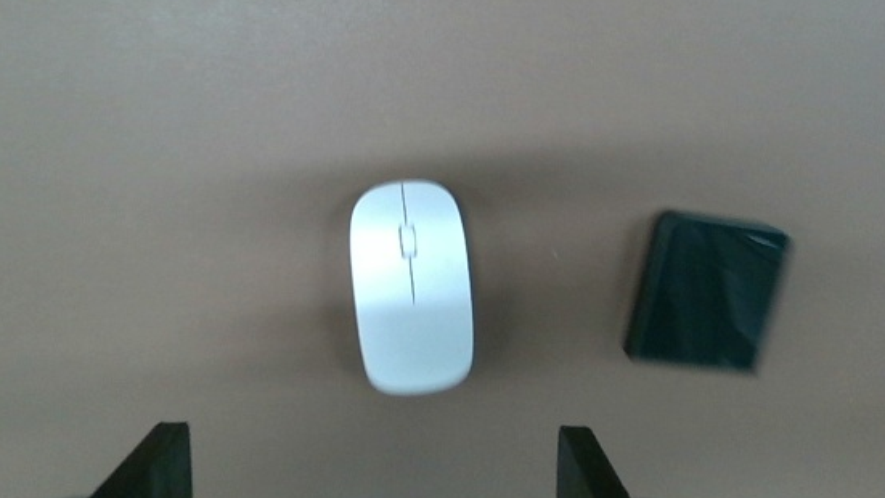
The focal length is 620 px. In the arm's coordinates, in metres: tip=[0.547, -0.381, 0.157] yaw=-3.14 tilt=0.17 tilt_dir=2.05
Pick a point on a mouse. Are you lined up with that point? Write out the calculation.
Mouse: at (411, 285)
Spot straight below the gripper: (370, 261)
Error right in the picture ≈ 0.020 m
Error up in the picture ≈ -0.013 m
Picture right, in the arm's axes = (cos(yaw), sin(yaw)) = (cos(-3.14), sin(-3.14)) = (-1.000, -0.002)
Picture up, in the arm's axes = (-sin(yaw), cos(yaw)) = (0.002, -1.000)
Move = error right · picture right + error up · picture up = 0.020 · (-1.000, -0.002) + (-0.013) · (0.002, -1.000) = (-0.020, 0.013) m
Goal = tip + move = (0.547, -0.381) + (-0.020, 0.013) = (0.527, -0.368) m
Distance to move = √((-0.020)² + 0.013²) = 0.024 m
Lined up (within 0.02 m)? 0.024 ≥ 0.02, so no
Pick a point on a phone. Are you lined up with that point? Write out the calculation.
Phone: at (704, 291)
Spot straight below the gripper: (370, 261)
Error right in the picture ≈ 0.179 m
Error up in the picture ≈ -0.028 m
Picture right, in the arm's axes = (cos(yaw), sin(yaw)) = (cos(-3.14), sin(-3.14)) = (-1.000, -0.002)
Picture up, in the arm's axes = (-sin(yaw), cos(yaw)) = (0.002, -1.000)
Move = error right · picture right + error up · picture up = 0.179 · (-1.000, -0.002) + (-0.028) · (0.002, -1.000) = (-0.179, 0.028) m
Goal = tip + move = (0.547, -0.381) + (-0.179, 0.028) = (0.368, -0.353) m
Distance to move = √((-0.179)² + 0.028²) = 0.181 m
Lined up (within 0.02 m)? 0.181 ≥ 0.02, so no
